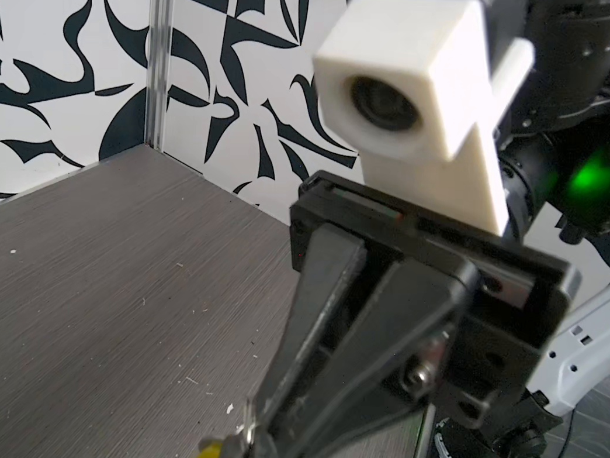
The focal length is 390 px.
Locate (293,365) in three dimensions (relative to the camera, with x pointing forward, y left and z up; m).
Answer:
(0.124, 0.004, -0.040)

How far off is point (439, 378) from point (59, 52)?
74.6 centimetres

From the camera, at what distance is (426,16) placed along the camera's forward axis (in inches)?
3.41

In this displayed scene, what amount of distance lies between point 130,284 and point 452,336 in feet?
1.700

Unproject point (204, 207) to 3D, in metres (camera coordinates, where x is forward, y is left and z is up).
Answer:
(0.756, 0.201, 0.040)

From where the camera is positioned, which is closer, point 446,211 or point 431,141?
point 431,141

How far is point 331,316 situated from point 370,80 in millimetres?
70

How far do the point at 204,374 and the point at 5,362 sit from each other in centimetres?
23.4

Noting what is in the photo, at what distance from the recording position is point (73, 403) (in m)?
0.397

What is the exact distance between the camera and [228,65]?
78.0cm

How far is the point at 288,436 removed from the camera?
0.117 m

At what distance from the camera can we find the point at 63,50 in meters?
0.628

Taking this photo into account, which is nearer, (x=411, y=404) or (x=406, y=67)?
(x=406, y=67)

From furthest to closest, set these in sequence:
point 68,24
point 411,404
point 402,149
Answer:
point 68,24 > point 411,404 > point 402,149

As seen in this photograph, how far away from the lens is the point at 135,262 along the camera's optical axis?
586 mm

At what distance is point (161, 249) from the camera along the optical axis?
626 mm

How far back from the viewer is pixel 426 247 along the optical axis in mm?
140

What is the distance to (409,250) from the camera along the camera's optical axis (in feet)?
0.458

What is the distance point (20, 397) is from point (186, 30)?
69.2 centimetres

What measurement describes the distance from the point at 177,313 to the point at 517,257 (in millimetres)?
485

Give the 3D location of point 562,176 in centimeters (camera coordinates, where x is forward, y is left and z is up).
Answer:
(22.2, -12.7, 2.4)

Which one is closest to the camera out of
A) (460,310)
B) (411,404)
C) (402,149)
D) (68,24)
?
(402,149)

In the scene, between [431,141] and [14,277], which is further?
[14,277]
